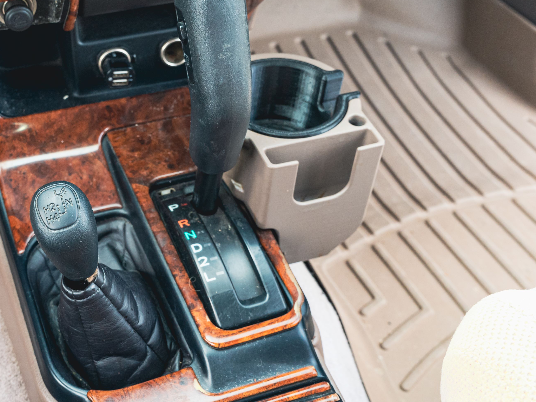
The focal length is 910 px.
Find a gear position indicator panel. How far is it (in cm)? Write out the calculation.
Pixel: (221, 258)
Endpoints: (172, 188), (264, 318)
Size in the image = √((264 − 172)² + (318 − 188)²) = 159 px
Physical size ≈ 12.1 cm
Distance from the camera = focal length × physical size / size in the image = 910 × 12.1 / 159 = 69.3 cm
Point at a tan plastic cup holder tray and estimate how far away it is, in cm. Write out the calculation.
Pixel: (308, 169)
Endpoints: (303, 258), (315, 60)
Size in the image = √((315 − 303)² + (258 − 60)²) = 198 px
Physical size ≈ 15.2 cm
Distance from the camera = focal length × physical size / size in the image = 910 × 15.2 / 198 = 69.9 cm
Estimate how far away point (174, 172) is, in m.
0.75
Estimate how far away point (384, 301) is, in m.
0.91
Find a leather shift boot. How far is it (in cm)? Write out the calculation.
Pixel: (114, 329)
Endpoints: (89, 285), (140, 381)
Size in the image = √((140 − 89)² + (381 − 285)²) = 109 px
Physical size ≈ 7.5 cm
Distance from the camera = focal length × physical size / size in the image = 910 × 7.5 / 109 = 62.6 cm
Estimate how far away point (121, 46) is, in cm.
77.2
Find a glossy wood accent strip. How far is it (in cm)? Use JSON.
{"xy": [173, 400], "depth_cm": 63.0}
